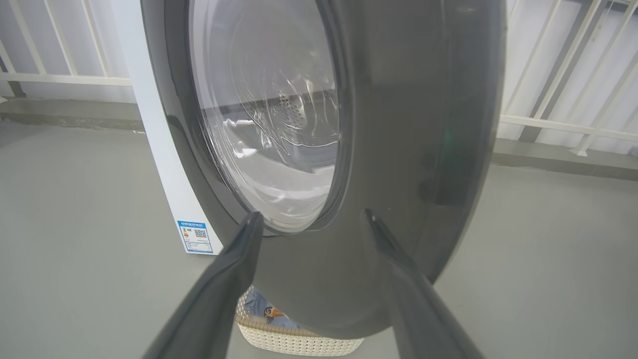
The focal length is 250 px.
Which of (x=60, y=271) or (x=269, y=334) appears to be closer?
(x=269, y=334)

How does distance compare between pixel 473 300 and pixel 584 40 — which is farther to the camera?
pixel 584 40

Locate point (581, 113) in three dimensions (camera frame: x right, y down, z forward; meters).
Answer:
(1.300, -0.308, 1.159)

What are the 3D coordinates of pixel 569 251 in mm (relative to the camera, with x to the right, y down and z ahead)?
(800, 243, 753)

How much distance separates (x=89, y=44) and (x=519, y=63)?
188.0cm

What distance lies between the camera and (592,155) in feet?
4.032

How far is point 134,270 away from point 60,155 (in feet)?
2.591

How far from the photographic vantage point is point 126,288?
53.3 centimetres

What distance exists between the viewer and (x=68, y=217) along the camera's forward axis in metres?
0.687

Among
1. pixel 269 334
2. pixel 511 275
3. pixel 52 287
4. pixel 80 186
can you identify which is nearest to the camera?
pixel 269 334

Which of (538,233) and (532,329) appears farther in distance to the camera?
(538,233)

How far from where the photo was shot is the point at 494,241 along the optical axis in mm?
766

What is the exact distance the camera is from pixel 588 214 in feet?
3.084

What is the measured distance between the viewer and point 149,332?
466 millimetres

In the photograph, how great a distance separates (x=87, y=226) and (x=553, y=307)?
124.3 cm

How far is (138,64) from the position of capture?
37.0 centimetres

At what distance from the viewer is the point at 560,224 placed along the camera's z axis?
0.868 metres

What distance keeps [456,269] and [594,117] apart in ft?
4.073

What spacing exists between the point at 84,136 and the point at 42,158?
0.219 m

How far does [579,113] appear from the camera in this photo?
3.807ft

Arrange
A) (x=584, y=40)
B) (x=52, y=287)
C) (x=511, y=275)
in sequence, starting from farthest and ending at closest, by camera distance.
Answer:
(x=584, y=40) > (x=511, y=275) > (x=52, y=287)

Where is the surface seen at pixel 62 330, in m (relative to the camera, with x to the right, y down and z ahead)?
(-0.498, 0.301, 0.447)

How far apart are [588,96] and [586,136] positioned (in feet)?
0.654
